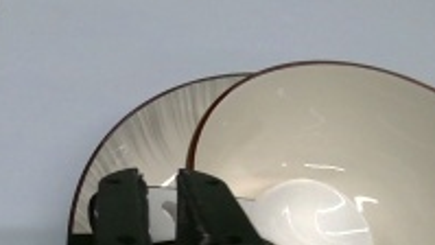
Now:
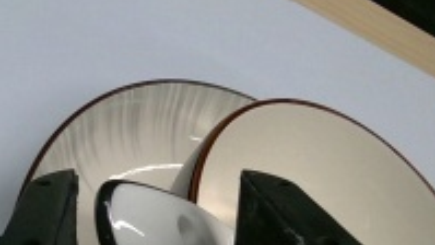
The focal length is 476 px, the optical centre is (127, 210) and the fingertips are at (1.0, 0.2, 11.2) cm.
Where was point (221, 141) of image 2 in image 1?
[207, 132]
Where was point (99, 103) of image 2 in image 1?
[118, 129]
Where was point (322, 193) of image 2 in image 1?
[337, 142]
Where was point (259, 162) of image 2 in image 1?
[257, 139]
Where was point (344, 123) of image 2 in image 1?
[331, 69]
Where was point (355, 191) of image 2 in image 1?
[369, 129]
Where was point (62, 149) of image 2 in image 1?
[96, 175]
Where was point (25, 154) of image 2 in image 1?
[70, 190]
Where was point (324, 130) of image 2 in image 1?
[313, 83]
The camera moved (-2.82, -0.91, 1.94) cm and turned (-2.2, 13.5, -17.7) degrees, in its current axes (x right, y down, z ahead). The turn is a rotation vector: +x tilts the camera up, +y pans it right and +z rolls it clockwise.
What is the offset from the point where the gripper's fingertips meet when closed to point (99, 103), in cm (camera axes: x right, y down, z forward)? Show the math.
In image 1: (118, 129)
Lens distortion: small
Corrected for the turn = (118, 129) rotated by (2.2, -13.5, 17.7) degrees = (34, 91)
Shift in x = 34 − 99 = -65 px
Pixels from centre = 34 − 127 = -93 px
Depth = (focal length × move right − pixels from centre × move ahead) / shift = (476 × (-2.82) − (-93) × 1.94) / (-65) = (-1342.32 − (-180.42)) / (-65) = -1161.9 / (-65) = 17.9 cm
Right of the camera = (x − centre x) × depth / focal length = (99 − 127) × 17.9 / 476 = -1.1 cm
Down from the camera = (y − centre y) × depth / focal length = (103 − 210) × 17.9 / 476 = -4.0 cm
Offset = (right, down, depth) − fingertips = (-1.1, -4.0, 17.9) − (1.0, 0.2, 11.2) = (-2.1, -4.2, 6.7) cm
Is that point where the fingertips would close? no
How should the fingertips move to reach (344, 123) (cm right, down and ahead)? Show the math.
In image 1: (331, 69)
Lens distortion: small
Corrected for the turn = (331, 69) rotated by (2.2, -13.5, 17.7) degrees = (244, 109)
Shift in x = 244 − 344 = -100 px
Pixels from centre = 244 − 127 = 117 px
Depth = (focal length × move right − pixels from centre × move ahead) / shift = (476 × (-2.82) − 117 × 1.94) / (-100) = (-1342.32 − 226.98) / (-100) = -1569.3 / (-100) = 15.7 cm
Right of the camera = (x − centre x) × depth / focal length = (344 − 127) × 15.7 / 476 = 7.2 cm
Down from the camera = (y − centre y) × depth / focal length = (123 − 210) × 15.7 / 476 = -2.9 cm
Offset = (right, down, depth) − fingertips = (7.2, -2.9, 15.7) − (1.0, 0.2, 11.2) = (6.2, -3.1, 4.5) cm
Is that point where the fingertips would close? no
